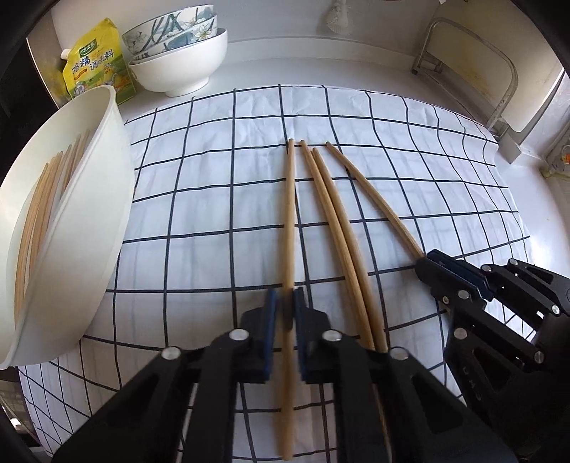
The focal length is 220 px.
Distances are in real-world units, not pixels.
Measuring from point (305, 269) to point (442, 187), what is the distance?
16.2 centimetres

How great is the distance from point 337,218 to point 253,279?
7.1 cm

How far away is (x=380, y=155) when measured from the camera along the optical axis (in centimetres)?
17.9

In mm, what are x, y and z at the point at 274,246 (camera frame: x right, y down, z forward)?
(-6, 5, 140)

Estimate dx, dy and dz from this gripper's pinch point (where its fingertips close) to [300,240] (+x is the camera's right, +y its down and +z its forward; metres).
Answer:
(0.010, -0.034, 0.013)

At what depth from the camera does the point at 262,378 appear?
66mm

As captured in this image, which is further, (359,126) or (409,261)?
(359,126)

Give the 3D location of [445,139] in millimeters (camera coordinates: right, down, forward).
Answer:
(200, -123, 196)

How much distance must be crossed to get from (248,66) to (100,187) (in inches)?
11.78

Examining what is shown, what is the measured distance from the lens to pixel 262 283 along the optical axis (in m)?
0.131

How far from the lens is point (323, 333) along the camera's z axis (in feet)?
0.261

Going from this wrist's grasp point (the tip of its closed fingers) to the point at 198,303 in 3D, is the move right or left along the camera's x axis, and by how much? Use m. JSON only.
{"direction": "left", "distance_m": 0.053}

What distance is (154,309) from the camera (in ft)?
0.395

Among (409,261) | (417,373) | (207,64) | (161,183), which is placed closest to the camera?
(417,373)

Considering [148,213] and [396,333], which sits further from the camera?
[148,213]

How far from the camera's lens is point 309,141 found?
181 millimetres

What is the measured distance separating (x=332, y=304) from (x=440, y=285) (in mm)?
71

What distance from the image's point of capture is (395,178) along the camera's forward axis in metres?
0.170

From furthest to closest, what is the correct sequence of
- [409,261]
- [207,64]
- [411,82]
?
[411,82], [207,64], [409,261]

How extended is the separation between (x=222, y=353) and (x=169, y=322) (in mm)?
74

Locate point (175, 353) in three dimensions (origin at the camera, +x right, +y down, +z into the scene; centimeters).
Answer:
(-4.0, 4.2, 6.5)

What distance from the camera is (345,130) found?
0.188 meters

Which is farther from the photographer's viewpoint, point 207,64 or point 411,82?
point 411,82

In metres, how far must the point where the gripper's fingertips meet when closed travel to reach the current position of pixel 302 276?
0.017

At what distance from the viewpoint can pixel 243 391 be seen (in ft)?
0.340

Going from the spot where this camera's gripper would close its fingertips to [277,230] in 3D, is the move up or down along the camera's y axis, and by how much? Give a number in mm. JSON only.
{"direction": "up", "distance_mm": 40}

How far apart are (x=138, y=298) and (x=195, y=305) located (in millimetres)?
46
